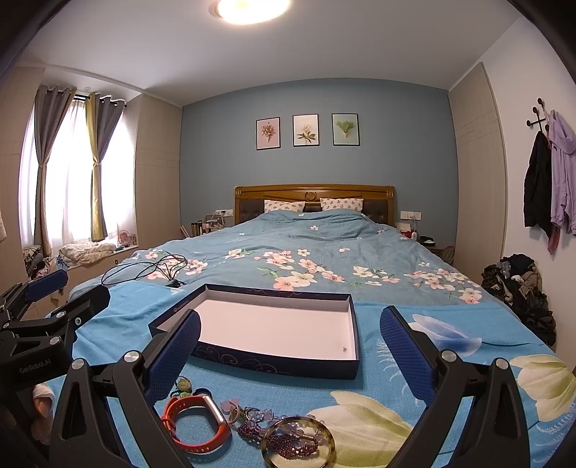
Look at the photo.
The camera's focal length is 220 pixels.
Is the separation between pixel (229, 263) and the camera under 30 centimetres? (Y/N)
N
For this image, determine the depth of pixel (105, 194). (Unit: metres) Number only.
1.851
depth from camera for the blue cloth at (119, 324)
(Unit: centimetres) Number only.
29.7
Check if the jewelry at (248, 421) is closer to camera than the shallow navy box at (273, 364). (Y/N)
Y
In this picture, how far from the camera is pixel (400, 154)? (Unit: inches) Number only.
81.6
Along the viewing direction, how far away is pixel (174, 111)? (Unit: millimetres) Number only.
2362
